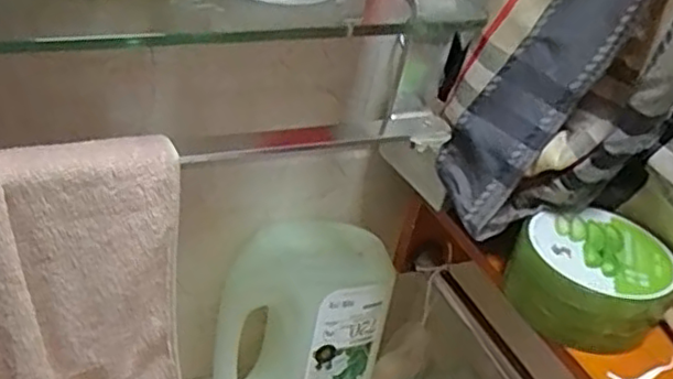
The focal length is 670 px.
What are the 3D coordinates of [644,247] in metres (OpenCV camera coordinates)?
(0.204, 0.040, 0.499)

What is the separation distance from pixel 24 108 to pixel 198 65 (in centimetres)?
13.5

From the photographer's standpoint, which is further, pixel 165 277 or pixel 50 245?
pixel 165 277

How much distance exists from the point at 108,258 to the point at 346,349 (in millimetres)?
309

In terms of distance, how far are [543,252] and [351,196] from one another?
0.24 meters

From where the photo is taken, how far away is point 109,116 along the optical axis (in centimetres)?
51.1

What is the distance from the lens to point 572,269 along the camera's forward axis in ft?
1.54

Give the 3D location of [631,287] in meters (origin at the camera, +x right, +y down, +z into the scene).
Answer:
(0.180, 0.062, 0.458)

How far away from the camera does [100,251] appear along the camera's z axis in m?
0.41

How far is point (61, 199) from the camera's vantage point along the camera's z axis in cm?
37.4

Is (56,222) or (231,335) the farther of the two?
(231,335)

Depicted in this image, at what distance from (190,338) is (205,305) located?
0.06 m

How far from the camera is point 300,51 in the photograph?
0.55 m

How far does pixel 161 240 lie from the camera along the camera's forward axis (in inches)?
16.47

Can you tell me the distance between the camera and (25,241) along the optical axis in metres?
0.39

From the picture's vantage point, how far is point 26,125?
0.48m

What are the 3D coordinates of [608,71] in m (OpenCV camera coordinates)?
(0.172, -0.076, 0.475)

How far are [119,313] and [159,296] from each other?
0.03 meters

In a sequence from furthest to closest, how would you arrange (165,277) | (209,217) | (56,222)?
(209,217), (165,277), (56,222)

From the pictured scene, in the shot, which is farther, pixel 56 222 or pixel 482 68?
pixel 482 68

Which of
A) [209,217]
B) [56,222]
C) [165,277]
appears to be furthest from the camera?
[209,217]

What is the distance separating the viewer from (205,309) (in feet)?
2.29

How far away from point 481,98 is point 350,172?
203 millimetres
